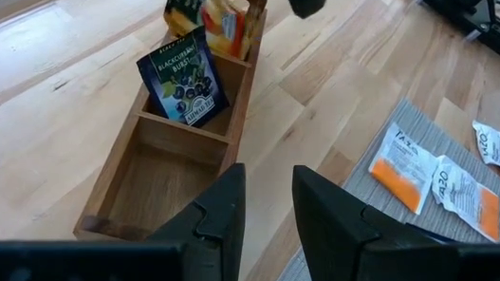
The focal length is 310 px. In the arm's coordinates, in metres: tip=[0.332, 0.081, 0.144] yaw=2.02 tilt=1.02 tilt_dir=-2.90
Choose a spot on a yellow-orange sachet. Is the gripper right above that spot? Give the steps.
Yellow-orange sachet: pixel (209, 18)
Going straight down, the gripper lands at: (200, 265)
Offset right in the picture ≈ -0.024 m (as if seen from straight overhead; perspective puts the point's pixel right of the landing spot)
Offset up in the picture ≈ 0.178 m
Picture right, in the arm's axes = (cos(yaw), sin(yaw)) = (cos(2.02), sin(2.02)) = (-0.434, 0.901)
Picture up, in the arm's axes = (-sin(yaw), cos(yaw)) = (-0.901, -0.434)
Move = offset right · picture right + offset up · picture up = -0.024 · (-0.434, 0.901) + 0.178 · (-0.901, -0.434) = (-0.150, -0.099) m
Target = tip + move = (0.332, 0.081) + (-0.150, -0.099) = (0.182, -0.018) m
Length of the move = √((-0.150)² + (-0.099)²) = 0.180 m
Lined up (within 0.02 m)? 0.180 ≥ 0.02, so no
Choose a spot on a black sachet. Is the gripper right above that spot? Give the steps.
Black sachet: pixel (183, 79)
Going straight down, the gripper lands at: (200, 265)
Offset right in the picture ≈ -0.036 m
Offset up in the picture ≈ 0.117 m
Picture right, in the arm's axes = (cos(yaw), sin(yaw)) = (cos(2.02), sin(2.02)) = (-0.434, 0.901)
Picture up, in the arm's axes = (-sin(yaw), cos(yaw)) = (-0.901, -0.434)
Move = offset right · picture right + offset up · picture up = -0.036 · (-0.434, 0.901) + 0.117 · (-0.901, -0.434) = (-0.090, -0.083) m
Target = tip + move = (0.332, 0.081) + (-0.090, -0.083) = (0.242, -0.002) m
Length of the move = √((-0.090)² + (-0.083)²) = 0.122 m
Lined up (within 0.02 m)? 0.122 ≥ 0.02, so no
